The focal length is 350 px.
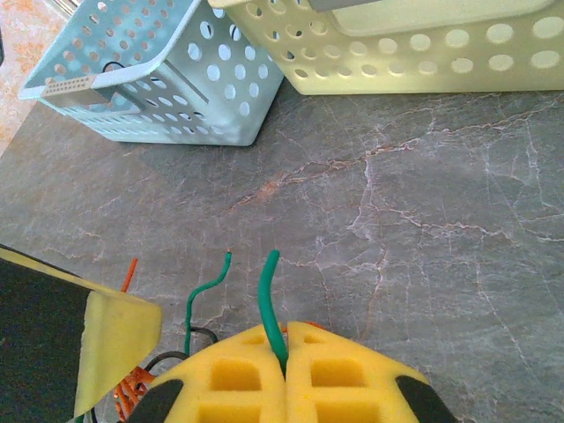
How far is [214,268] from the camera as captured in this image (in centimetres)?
20.2

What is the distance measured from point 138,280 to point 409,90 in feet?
0.672

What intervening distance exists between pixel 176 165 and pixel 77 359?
196mm

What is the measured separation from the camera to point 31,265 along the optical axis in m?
0.085

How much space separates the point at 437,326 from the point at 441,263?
0.081ft

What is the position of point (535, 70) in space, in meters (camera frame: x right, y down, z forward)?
(0.101, -0.056, 0.138)

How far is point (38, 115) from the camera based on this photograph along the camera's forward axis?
1.708 feet

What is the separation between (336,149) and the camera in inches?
7.63

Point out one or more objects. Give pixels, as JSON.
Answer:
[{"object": "green strand", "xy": [265, 292]}]

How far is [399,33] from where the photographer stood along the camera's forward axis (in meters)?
0.145

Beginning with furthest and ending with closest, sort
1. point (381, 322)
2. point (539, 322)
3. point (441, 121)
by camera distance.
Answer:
point (441, 121) > point (381, 322) > point (539, 322)

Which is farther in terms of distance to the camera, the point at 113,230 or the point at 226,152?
the point at 113,230

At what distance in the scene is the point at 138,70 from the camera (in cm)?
16.5

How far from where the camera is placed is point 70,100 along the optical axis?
0.738ft

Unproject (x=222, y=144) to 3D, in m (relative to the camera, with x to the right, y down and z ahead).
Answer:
(-0.044, -0.045, 0.238)

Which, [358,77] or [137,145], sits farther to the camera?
[137,145]

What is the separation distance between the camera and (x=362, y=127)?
0.191 m
